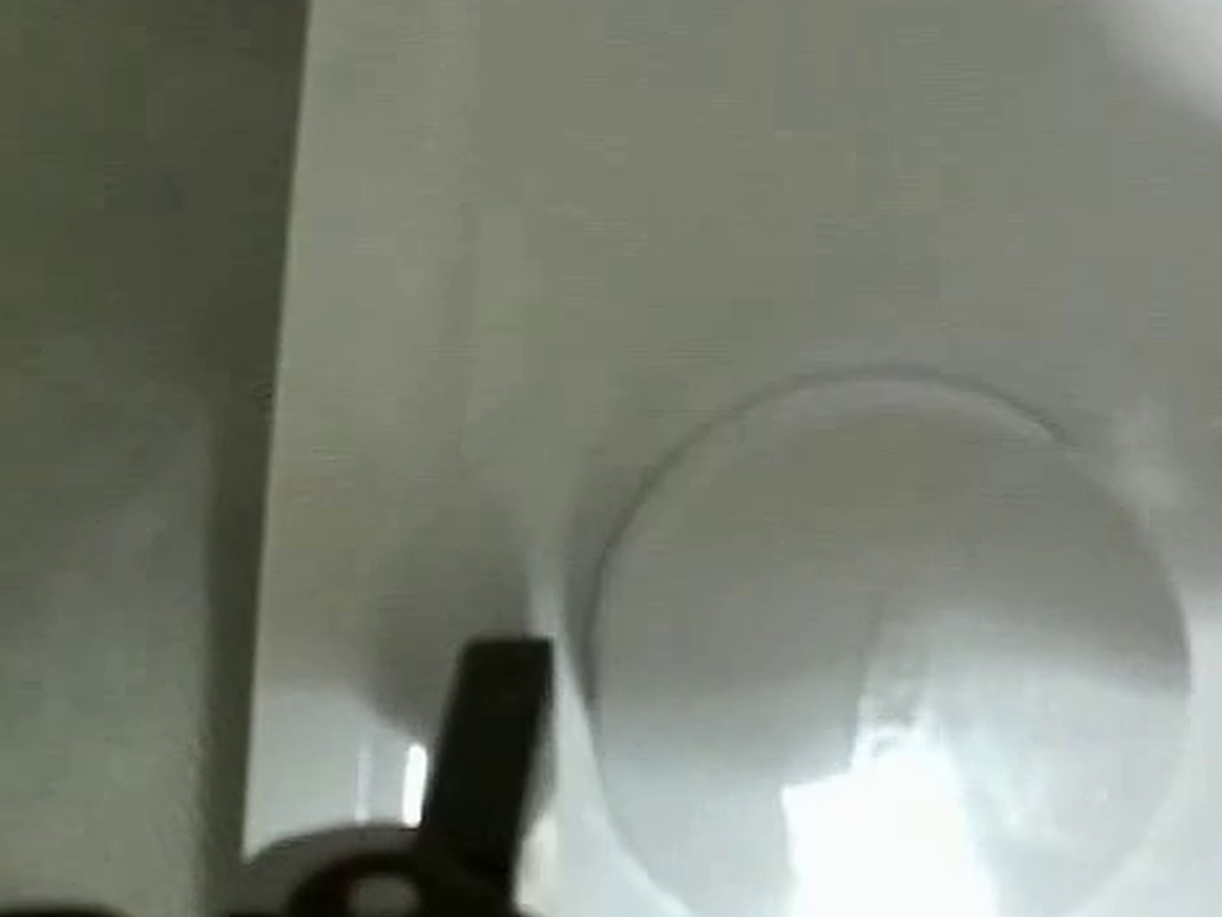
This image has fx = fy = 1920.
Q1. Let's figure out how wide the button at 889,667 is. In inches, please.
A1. Approx. 2.3 in.

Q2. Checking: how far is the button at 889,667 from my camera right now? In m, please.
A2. Approx. 0.187 m.

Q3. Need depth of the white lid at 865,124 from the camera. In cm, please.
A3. Approx. 18.3 cm.

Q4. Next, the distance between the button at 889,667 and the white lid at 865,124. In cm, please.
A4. Approx. 5.2 cm.

